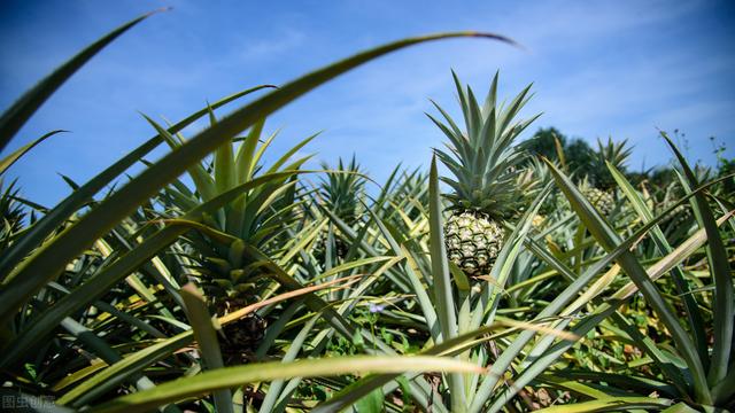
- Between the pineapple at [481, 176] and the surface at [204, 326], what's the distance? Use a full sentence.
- Between the pineapple at [481, 176] and the surface at [204, 326], the distance is 58.2 cm.
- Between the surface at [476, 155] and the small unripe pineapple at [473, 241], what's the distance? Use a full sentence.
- Between the surface at [476, 155] and the small unripe pineapple at [473, 241], the distance is 16.0 cm.
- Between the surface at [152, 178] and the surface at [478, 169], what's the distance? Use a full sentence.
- Between the surface at [152, 178] and the surface at [478, 169], the distance is 62.0 cm.
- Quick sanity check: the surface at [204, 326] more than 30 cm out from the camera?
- yes
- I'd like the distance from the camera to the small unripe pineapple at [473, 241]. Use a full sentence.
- Relative to the camera, the small unripe pineapple at [473, 241] sits at a depth of 82.2 cm.
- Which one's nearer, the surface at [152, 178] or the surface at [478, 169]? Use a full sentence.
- Weighing the surface at [152, 178] against the surface at [478, 169] for camera distance, the nearer is the surface at [152, 178].
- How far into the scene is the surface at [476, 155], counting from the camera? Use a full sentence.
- The z-distance from the camera to the surface at [476, 155] is 85.0 cm.
